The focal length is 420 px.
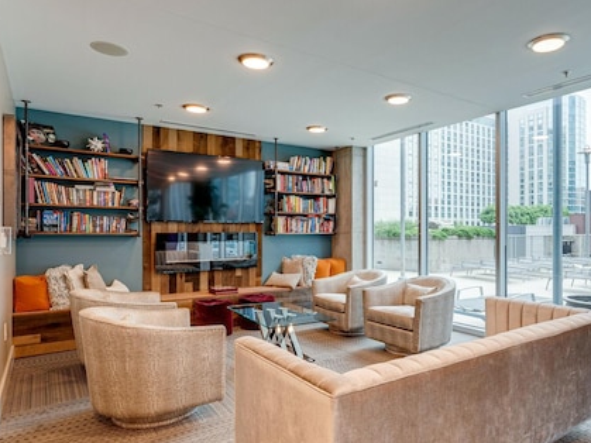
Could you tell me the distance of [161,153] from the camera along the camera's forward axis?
575cm

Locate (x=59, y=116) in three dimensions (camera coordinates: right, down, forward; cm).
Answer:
(-270, -122, 540)

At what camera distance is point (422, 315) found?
3.88m

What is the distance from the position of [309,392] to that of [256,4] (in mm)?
2241

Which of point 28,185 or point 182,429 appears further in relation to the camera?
point 28,185

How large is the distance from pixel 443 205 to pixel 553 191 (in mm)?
1586

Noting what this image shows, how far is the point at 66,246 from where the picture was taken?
17.7 feet

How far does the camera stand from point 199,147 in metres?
6.09

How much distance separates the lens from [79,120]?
5478mm

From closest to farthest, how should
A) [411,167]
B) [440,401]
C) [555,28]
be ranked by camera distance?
[440,401] < [555,28] < [411,167]

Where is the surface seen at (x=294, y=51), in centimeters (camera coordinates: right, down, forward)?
(0, -129, 328)

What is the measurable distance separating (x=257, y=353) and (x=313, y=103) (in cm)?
329

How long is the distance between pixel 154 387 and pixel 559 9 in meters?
3.41

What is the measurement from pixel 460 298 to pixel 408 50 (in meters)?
3.48

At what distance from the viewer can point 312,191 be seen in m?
6.76

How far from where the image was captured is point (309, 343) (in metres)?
4.67

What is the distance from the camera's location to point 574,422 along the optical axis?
222cm

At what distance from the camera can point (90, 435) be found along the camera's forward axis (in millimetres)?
2830

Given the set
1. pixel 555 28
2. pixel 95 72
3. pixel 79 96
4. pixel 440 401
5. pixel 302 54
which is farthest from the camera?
pixel 79 96

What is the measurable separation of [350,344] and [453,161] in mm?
2821

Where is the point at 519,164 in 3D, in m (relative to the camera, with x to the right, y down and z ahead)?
(2.59, -0.66, 4.62)

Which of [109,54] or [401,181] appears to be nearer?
[109,54]

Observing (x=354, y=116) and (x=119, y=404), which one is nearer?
(x=119, y=404)
